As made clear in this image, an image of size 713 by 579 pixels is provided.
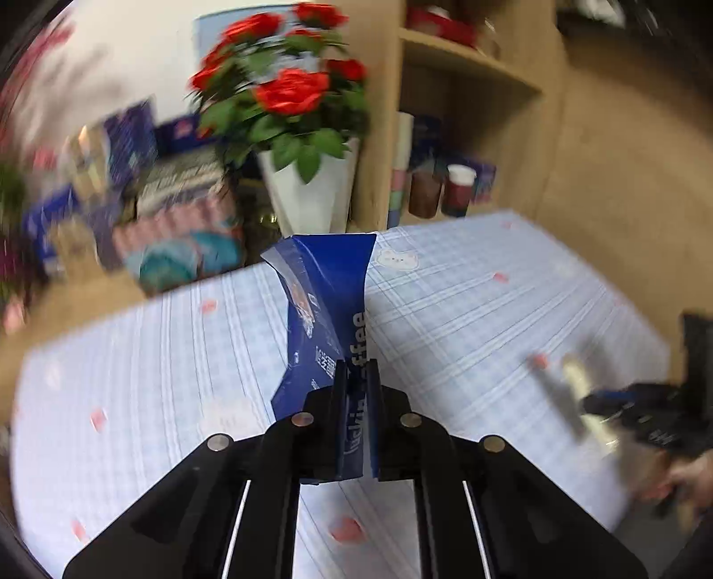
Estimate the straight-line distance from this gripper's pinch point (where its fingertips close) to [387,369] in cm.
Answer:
16.3

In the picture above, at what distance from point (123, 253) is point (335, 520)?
1.439 ft

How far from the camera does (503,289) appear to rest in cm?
38.4

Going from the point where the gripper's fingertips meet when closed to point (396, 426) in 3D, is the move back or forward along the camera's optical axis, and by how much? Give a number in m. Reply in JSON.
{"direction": "back", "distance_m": 0.058}

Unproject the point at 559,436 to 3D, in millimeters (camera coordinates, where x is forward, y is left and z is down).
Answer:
(211, -227, 157)

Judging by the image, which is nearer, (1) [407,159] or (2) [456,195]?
(1) [407,159]

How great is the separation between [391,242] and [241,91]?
33.4 centimetres

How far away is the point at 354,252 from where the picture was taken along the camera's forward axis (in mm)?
119

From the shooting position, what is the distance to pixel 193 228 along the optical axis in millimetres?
334

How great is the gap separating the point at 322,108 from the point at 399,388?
0.356 m

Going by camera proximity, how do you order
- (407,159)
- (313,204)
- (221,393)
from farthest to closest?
(407,159)
(313,204)
(221,393)

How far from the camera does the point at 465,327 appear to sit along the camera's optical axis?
32.9 cm

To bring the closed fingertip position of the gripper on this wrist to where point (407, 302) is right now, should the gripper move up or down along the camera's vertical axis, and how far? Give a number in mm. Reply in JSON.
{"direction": "up", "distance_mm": 26}

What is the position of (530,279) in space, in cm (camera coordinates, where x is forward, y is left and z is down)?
(40.8, -30.8, -2.8)

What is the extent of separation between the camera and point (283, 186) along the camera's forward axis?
0.388 m

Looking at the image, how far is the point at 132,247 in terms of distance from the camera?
0.304 meters

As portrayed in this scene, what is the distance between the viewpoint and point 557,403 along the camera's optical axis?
241mm

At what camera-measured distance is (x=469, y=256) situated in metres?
0.443

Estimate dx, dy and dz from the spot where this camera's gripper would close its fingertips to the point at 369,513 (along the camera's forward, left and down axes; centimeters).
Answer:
(4.5, -1.3, 14.6)

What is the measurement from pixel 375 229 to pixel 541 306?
1.036 feet

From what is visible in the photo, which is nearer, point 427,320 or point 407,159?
point 427,320

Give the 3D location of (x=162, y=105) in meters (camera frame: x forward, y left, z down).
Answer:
(0.409, 0.459, -0.455)

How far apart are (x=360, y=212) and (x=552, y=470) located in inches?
19.99

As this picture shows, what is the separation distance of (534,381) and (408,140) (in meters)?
0.429

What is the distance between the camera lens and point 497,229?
20.92 inches

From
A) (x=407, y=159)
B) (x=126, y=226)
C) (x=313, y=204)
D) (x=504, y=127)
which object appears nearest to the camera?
(x=126, y=226)

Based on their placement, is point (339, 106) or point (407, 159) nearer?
point (339, 106)
